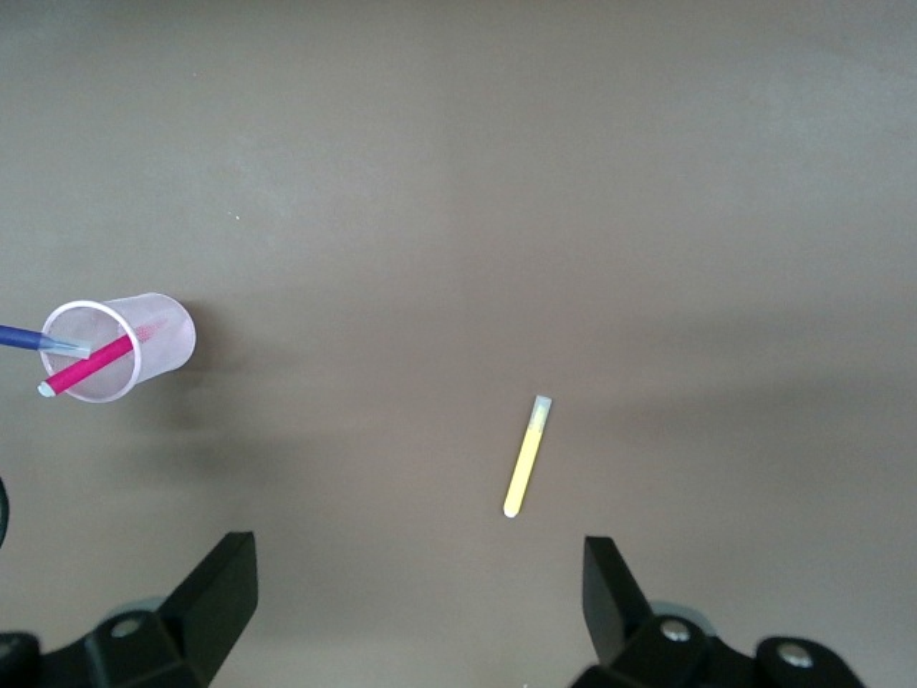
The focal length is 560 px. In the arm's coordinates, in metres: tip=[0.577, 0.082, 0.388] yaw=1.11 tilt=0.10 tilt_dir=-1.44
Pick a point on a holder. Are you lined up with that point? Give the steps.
Holder: at (151, 336)
Spot straight below the gripper: (480, 338)
Offset right in the image ≈ -0.290 m
Offset up in the image ≈ 0.013 m
Image right, in the arm's axes = (cos(yaw), sin(yaw)) = (cos(1.11), sin(1.11)) = (0.445, 0.896)
Image up, in the arm's axes = (-sin(yaw), cos(yaw)) = (-0.896, 0.445)
Move = offset right * image right + offset up * image up = -0.290 * (0.445, 0.896) + 0.013 * (-0.896, 0.445) = (-0.141, -0.254) m
Target = tip + move = (0.577, 0.082) + (-0.141, -0.254) = (0.436, -0.172) m
Distance to move = sqrt((-0.141)^2 + (-0.254)^2) = 0.291 m
Lined up (within 0.02 m)? 0.291 >= 0.02, so no
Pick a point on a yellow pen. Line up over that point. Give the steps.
Yellow pen: at (523, 456)
Spot straight below the gripper: (480, 338)
Offset right in the image ≈ 0.044 m
Offset up in the image ≈ -0.123 m
Image right, in the arm's axes = (cos(yaw), sin(yaw)) = (cos(1.11), sin(1.11)) = (0.445, 0.896)
Image up, in the arm's axes = (-sin(yaw), cos(yaw)) = (-0.896, 0.445)
Move = offset right * image right + offset up * image up = 0.044 * (0.445, 0.896) + (-0.123) * (-0.896, 0.445) = (0.130, -0.015) m
Target = tip + move = (0.577, 0.082) + (0.130, -0.015) = (0.707, 0.067) m
Distance to move = sqrt(0.130^2 + (-0.015)^2) = 0.131 m
Already lined up (within 0.02 m)? 0.131 >= 0.02, so no
